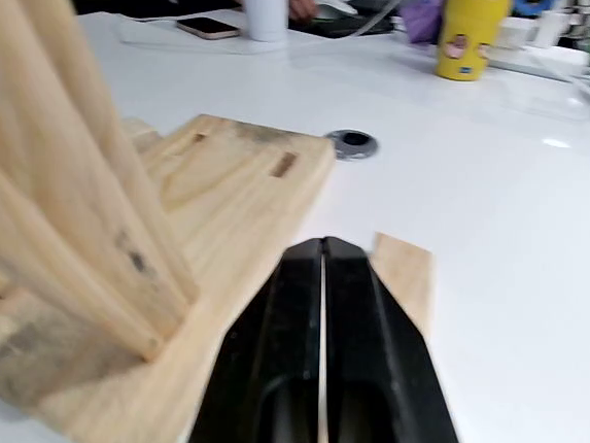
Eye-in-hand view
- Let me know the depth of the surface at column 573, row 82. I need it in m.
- About 0.443 m.
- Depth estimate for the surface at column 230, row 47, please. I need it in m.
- Somewhere near 0.562 m.
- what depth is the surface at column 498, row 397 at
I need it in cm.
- Around 13.5 cm.
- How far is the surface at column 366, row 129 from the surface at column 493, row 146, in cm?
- Around 12.8 cm.
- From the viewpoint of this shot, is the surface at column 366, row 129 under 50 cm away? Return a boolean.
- True
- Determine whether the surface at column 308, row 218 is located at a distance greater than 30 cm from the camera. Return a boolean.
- False
